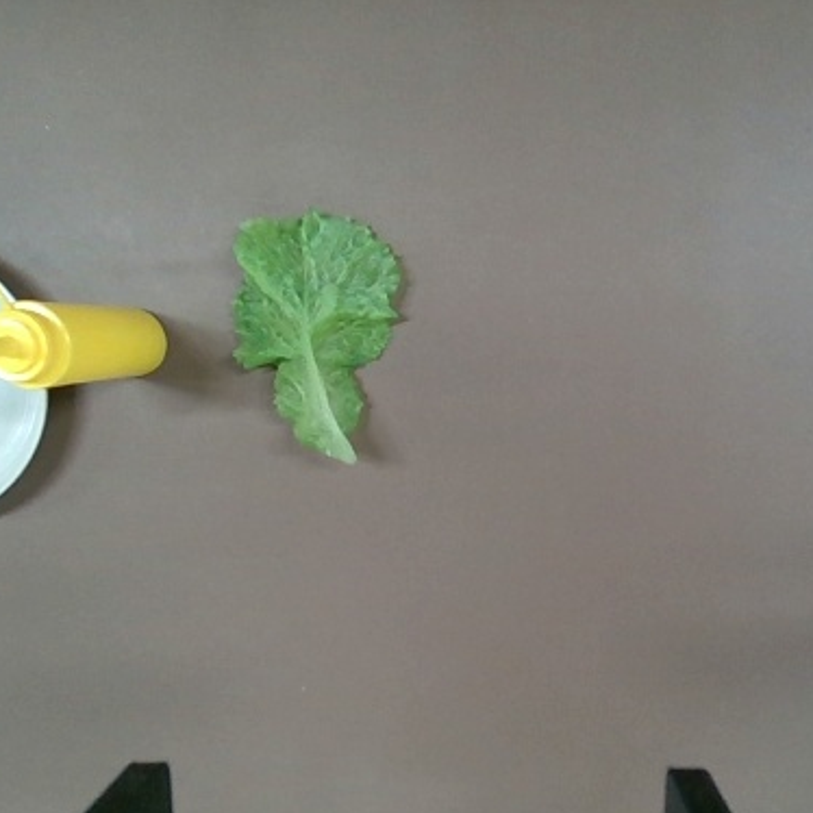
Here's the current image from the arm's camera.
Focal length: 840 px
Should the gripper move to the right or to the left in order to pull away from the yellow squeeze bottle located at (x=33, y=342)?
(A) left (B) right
B
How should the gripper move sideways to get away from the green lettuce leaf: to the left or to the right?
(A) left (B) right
B
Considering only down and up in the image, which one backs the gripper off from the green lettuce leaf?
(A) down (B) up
A
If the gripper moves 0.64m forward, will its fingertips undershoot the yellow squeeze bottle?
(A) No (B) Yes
A
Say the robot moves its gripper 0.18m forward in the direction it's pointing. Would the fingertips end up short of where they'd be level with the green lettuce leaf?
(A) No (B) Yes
B
